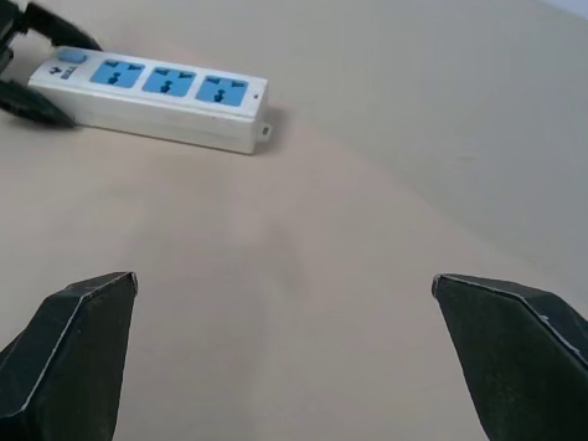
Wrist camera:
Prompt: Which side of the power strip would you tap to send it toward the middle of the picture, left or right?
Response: Left

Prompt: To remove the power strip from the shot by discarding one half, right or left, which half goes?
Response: Left

